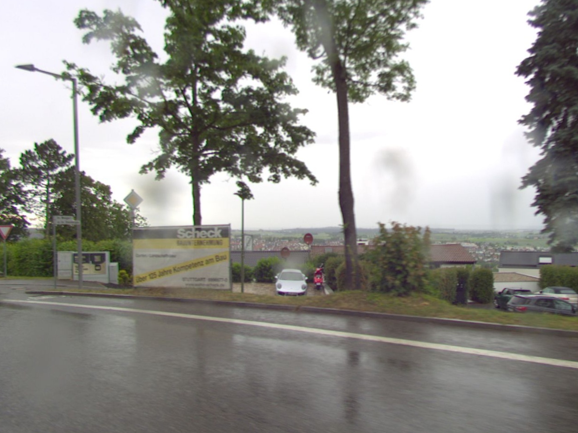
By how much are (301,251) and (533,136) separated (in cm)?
3263

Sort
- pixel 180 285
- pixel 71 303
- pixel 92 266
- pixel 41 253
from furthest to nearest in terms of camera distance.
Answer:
pixel 41 253 > pixel 92 266 > pixel 180 285 > pixel 71 303

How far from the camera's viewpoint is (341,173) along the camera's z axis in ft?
34.4

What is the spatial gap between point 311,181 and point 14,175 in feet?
220

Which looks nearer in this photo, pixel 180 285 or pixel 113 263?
pixel 180 285

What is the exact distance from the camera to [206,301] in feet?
37.6

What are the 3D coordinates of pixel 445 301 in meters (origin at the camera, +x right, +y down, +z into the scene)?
(2.88, 1.53, 8.28)

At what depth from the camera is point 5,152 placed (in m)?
64.3

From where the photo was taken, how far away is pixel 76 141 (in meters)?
18.8

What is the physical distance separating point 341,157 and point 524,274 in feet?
111

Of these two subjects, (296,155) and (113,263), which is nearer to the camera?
(296,155)

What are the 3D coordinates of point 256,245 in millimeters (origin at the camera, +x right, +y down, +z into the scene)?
(-1262, 1093, 18401)

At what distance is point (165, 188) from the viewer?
1487cm

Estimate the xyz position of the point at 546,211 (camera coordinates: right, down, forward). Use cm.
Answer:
(725, -15, 1248)

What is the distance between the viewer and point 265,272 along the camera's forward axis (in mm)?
30696

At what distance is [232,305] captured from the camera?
10667 millimetres

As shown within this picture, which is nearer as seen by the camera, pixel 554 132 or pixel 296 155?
pixel 554 132

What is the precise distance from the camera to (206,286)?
44.0ft

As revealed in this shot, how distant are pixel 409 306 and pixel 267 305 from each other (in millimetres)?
3245

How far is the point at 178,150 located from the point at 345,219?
7.41 m

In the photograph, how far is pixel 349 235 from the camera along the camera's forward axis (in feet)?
34.1

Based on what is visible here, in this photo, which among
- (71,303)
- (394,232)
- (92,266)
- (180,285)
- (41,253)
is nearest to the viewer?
(394,232)

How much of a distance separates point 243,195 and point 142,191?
9.98 feet
